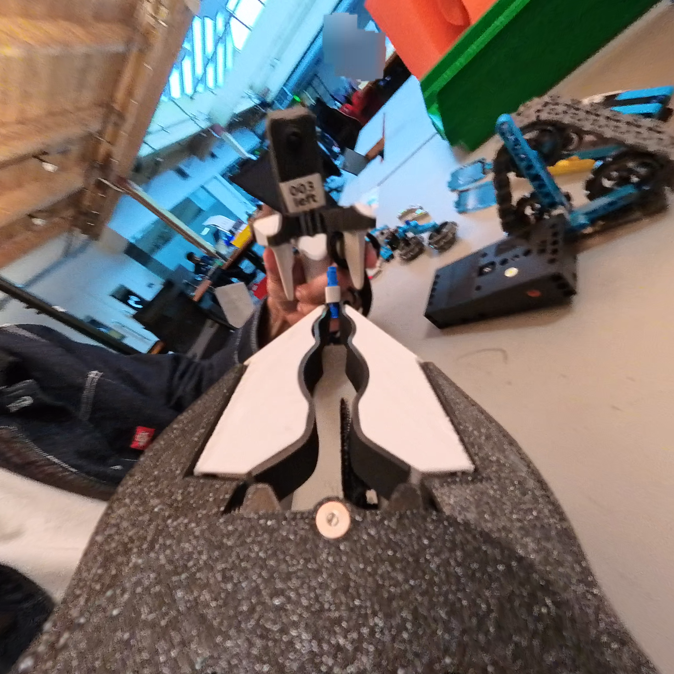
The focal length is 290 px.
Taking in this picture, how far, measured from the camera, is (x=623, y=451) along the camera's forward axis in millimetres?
133

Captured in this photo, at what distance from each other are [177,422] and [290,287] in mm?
154

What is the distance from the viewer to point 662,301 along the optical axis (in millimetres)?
157

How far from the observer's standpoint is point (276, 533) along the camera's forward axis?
50 millimetres

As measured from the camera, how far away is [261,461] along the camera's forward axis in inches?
2.58

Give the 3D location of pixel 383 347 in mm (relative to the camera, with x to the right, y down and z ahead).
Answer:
(17, 4, 103)

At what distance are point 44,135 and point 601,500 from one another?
5744mm

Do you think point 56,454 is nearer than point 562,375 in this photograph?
No

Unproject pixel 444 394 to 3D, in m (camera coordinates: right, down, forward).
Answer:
(0.031, 0.017, 0.083)

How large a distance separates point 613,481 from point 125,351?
134.4 cm

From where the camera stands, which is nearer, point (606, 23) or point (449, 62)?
point (606, 23)

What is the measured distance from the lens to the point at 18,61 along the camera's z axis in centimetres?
293.7

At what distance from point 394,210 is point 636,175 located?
0.377 m

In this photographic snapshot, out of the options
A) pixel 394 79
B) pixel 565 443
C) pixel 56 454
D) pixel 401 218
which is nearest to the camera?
pixel 565 443

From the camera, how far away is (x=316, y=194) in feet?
0.934

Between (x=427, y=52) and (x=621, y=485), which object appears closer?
(x=621, y=485)

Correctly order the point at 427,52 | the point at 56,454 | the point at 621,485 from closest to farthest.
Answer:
1. the point at 621,485
2. the point at 56,454
3. the point at 427,52

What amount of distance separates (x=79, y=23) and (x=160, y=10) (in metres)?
0.980

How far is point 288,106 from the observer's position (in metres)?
4.760

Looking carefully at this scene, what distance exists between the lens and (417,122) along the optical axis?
2.617 feet

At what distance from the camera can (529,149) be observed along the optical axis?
0.590 ft

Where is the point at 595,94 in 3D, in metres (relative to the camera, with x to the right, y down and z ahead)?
(0.276, -0.260, 0.307)

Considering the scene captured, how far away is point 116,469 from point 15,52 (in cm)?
455.2
